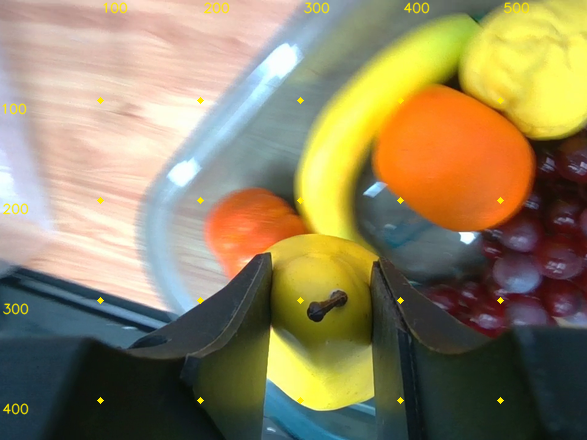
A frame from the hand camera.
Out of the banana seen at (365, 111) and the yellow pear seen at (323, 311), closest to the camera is the yellow pear.
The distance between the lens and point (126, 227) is thirty-seven centimetres.
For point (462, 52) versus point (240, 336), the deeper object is point (462, 52).
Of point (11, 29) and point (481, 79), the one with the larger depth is point (11, 29).
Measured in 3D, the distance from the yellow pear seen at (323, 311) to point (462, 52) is fifteen centimetres.
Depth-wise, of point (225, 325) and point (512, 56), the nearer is point (225, 325).
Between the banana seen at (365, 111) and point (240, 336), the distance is fifteen centimetres.
